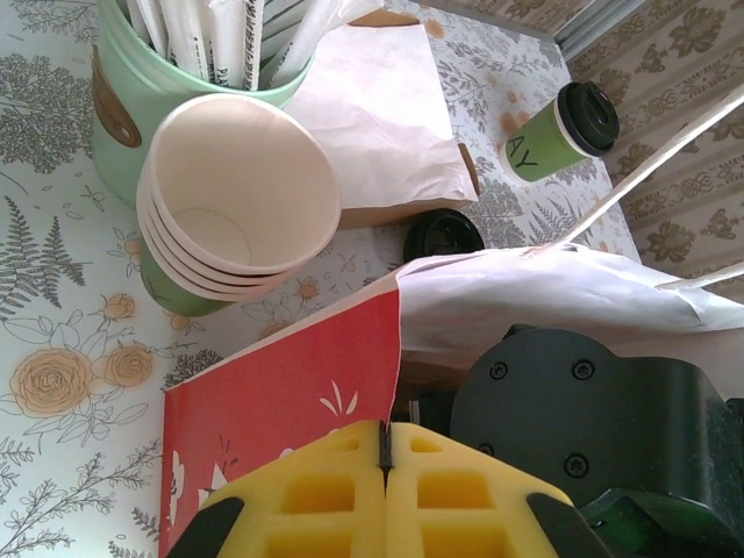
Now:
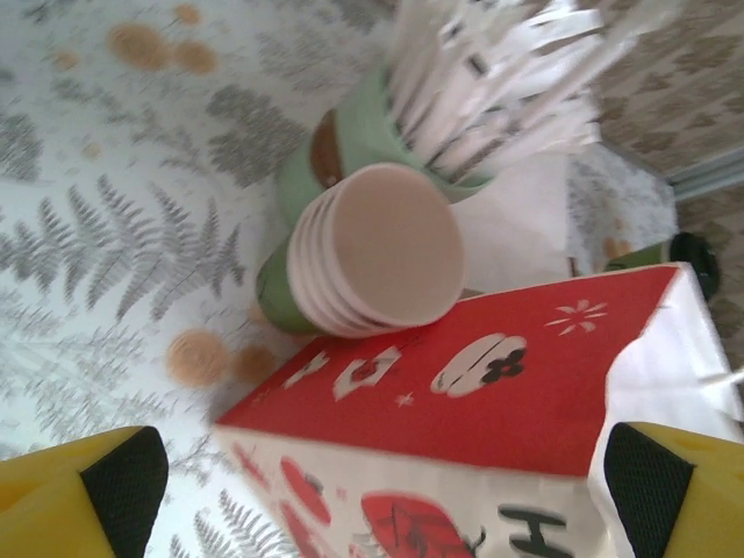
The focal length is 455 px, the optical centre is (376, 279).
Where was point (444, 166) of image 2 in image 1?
[225, 67]
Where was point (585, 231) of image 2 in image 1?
[477, 115]
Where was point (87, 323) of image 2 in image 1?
out of view
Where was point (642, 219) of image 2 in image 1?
[536, 85]
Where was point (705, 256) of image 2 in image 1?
[595, 100]
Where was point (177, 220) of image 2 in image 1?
out of view
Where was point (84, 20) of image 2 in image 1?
out of view
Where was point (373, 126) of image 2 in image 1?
[122, 42]
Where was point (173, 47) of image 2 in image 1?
out of view
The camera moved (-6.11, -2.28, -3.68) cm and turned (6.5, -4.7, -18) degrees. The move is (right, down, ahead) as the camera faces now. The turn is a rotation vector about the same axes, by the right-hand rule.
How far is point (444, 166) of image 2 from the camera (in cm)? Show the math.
Same point in image 1: (225, 67)
Lens distortion: small
With the camera's turn undone = (225, 67) rotated by (-6.5, 4.7, 18) degrees = (331, 102)
Parallax in x = 331 - 444 = -113 px
Pixels from centre = 331 - 376 = -45 px
Depth = (focal length * move right - pixels from centre * move ahead) / parallax = (455 * (-6.11) - (-45) * (-3.68)) / (-113) = (-2780.05 - 165.6) / (-113) = -2945.65 / (-113) = 26.1 cm
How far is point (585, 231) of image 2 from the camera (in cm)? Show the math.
Same point in image 1: (477, 115)
Lens distortion: small
With the camera's turn undone = (477, 115) rotated by (-6.5, 4.7, 18) degrees = (551, 211)
Parallax in x = 551 - 585 = -34 px
Pixels from centre = 551 - 376 = 175 px
Depth = (focal length * move right - pixels from centre * move ahead) / parallax = (455 * (-6.11) - 175 * (-3.68)) / (-34) = (-2780.05 - (-644)) / (-34) = -2136.05 / (-34) = 62.8 cm
